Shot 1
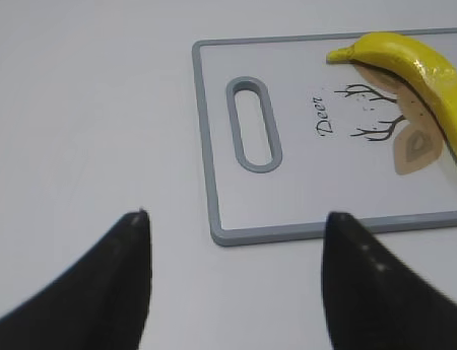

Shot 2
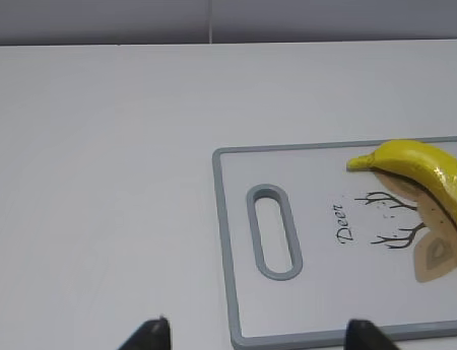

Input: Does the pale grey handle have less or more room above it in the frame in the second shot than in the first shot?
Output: More.
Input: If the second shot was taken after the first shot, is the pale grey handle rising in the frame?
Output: No.
